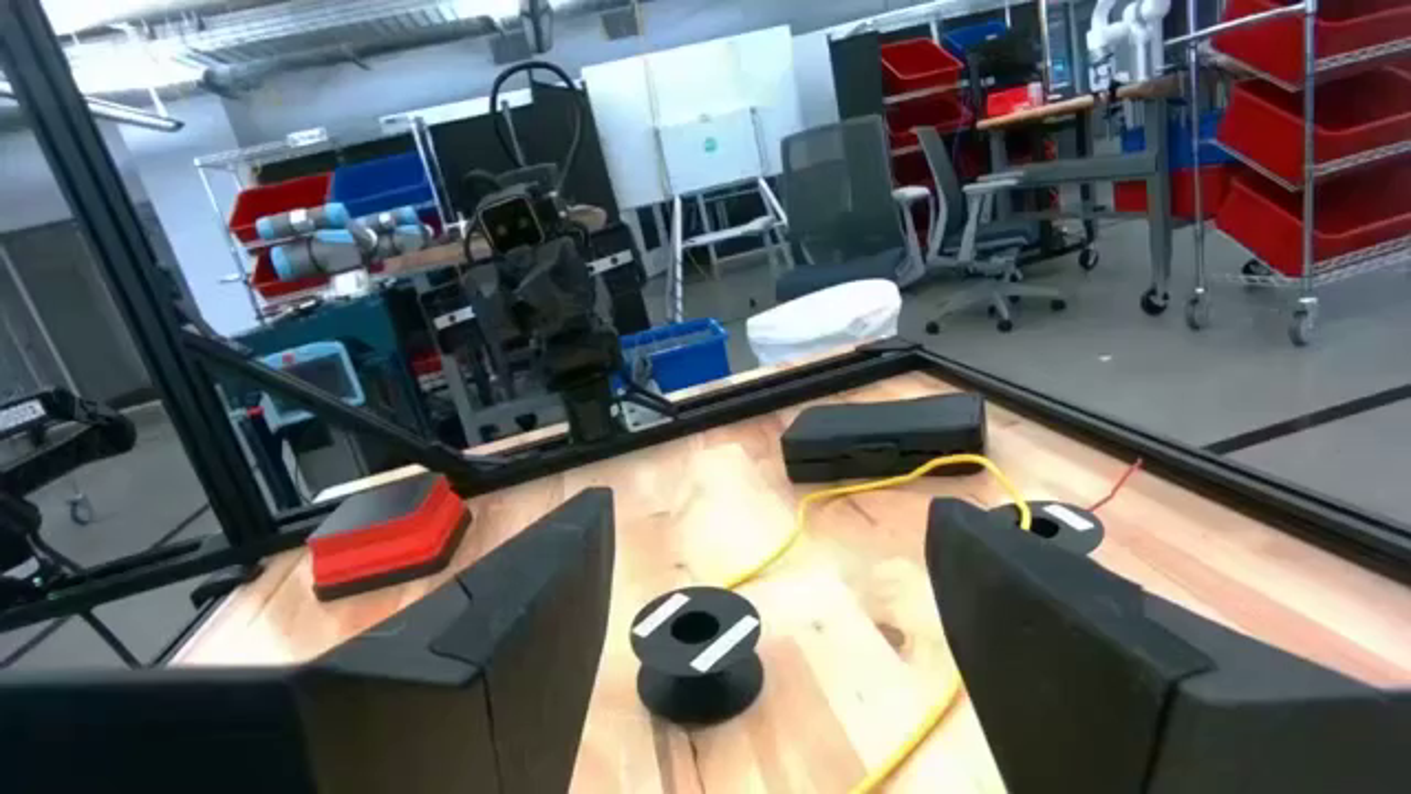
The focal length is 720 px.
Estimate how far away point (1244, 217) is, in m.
2.691
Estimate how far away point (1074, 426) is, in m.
0.552
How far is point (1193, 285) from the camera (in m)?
3.110
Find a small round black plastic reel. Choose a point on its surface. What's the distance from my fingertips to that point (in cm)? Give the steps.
Where the fingertips would meet: pixel (779, 522), depth ≈ 10.9 cm
Small round black plastic reel: pixel (697, 625), depth ≈ 37.9 cm
Forward = object depth - fingertip depth = 37.9 - 10.9 = 27.0 cm
Right of the fingertips ≈ -1.7 cm
Down from the fingertips ≈ 10.0 cm
Total distance = √(forward² + right² + down²) = √(27.0² + (-1.7)² + 10.0²) = 28.8 cm
